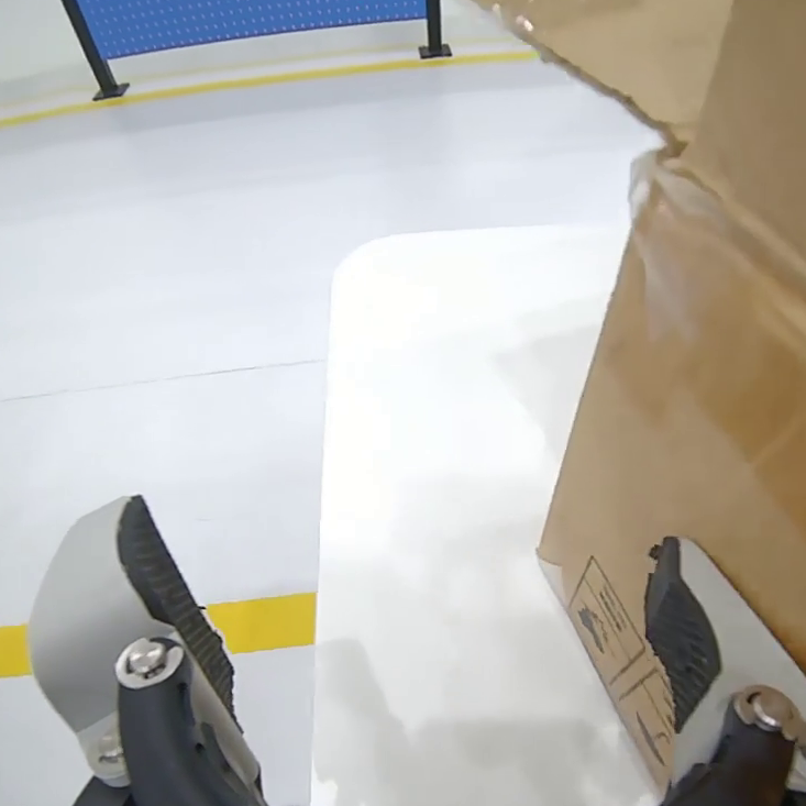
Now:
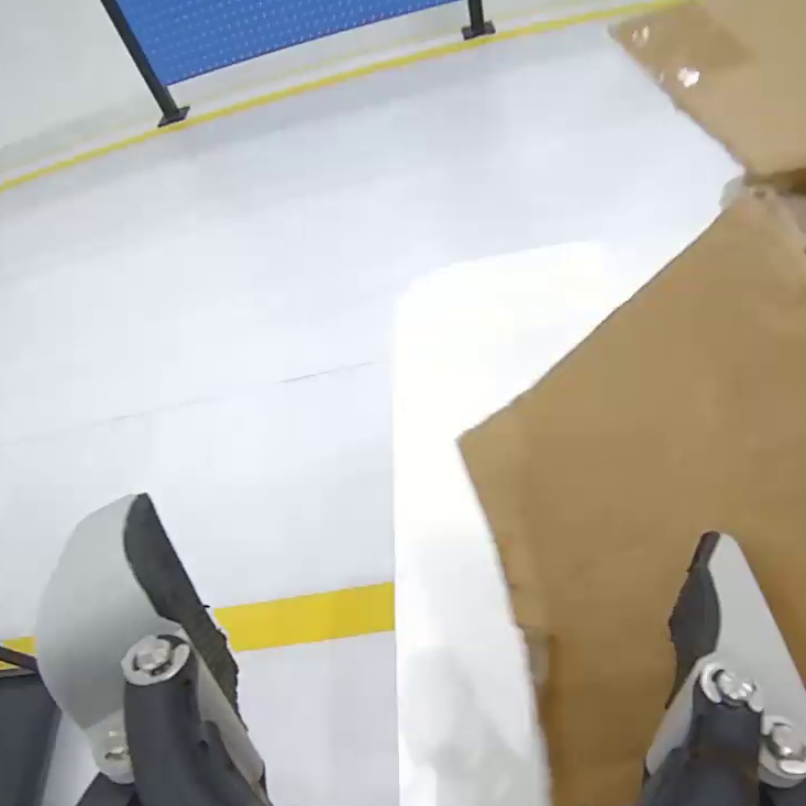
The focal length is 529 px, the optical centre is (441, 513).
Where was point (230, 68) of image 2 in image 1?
[178, 50]
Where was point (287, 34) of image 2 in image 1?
[241, 25]
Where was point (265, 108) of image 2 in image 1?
[212, 95]
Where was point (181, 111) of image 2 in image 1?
[120, 88]
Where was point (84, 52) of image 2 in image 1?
[21, 13]
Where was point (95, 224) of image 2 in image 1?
[12, 191]
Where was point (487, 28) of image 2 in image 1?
[444, 50]
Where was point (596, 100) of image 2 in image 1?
[545, 132]
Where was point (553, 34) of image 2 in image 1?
[508, 65]
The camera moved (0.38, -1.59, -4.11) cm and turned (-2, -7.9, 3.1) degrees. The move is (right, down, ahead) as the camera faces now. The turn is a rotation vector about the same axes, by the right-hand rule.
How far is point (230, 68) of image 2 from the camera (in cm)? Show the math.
Same point in image 1: (178, 50)
Lens distortion: too large to triangulate
Depth by eye ≈ 220.0 cm
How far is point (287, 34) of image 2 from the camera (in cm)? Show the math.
Same point in image 1: (241, 25)
Lens distortion: too large to triangulate
Depth by eye ≈ 211.6 cm
